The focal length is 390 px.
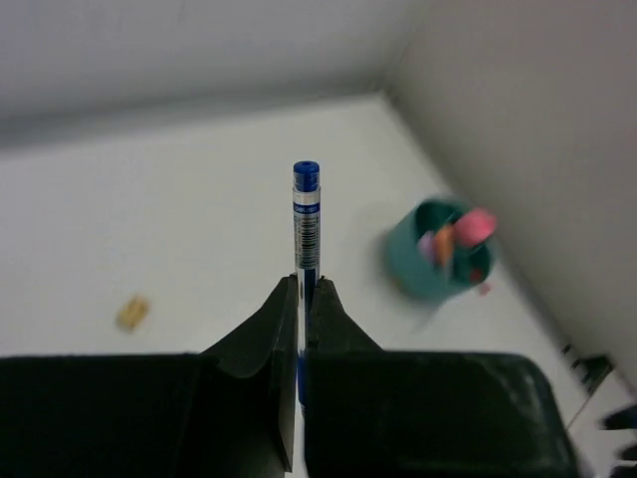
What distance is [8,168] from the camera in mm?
472

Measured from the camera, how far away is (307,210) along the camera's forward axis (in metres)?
0.127

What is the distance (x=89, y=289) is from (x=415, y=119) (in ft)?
2.430

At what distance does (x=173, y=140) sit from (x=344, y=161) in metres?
0.292

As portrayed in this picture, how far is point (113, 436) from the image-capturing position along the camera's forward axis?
0.098ft

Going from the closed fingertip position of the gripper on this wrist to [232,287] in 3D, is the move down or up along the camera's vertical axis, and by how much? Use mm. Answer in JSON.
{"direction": "down", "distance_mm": 45}

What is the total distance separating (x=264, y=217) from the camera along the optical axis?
0.585 meters

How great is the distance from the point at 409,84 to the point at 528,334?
577 millimetres

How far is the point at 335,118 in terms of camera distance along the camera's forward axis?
29.71 inches

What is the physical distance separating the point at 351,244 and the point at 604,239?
44.5 centimetres

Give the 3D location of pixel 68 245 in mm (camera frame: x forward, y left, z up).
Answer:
(458, 301, -7)

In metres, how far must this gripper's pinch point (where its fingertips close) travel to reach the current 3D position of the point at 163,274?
0.390

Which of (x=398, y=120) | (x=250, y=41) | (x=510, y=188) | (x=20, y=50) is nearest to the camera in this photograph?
(x=20, y=50)

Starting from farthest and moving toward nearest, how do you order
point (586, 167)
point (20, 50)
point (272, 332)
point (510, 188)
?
point (510, 188) > point (586, 167) > point (20, 50) > point (272, 332)

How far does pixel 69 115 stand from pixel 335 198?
16.19 inches

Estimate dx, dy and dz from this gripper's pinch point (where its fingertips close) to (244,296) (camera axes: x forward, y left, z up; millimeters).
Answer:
(366, 96, -56)

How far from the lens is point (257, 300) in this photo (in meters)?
0.520

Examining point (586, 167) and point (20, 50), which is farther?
point (586, 167)

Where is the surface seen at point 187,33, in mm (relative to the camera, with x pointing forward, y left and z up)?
(540, 188, 288)

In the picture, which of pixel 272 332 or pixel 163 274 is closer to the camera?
pixel 272 332

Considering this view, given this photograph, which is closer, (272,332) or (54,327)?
(272,332)

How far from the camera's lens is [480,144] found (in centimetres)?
79.3

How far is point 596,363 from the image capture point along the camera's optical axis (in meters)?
0.741

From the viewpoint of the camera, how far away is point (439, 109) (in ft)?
2.752

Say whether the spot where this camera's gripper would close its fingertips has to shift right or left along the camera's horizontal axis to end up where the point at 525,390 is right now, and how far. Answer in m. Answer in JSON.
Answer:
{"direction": "right", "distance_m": 0.023}

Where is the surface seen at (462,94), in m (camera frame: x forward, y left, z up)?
(0.786, -0.283, 0.294)

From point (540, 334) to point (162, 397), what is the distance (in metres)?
0.802
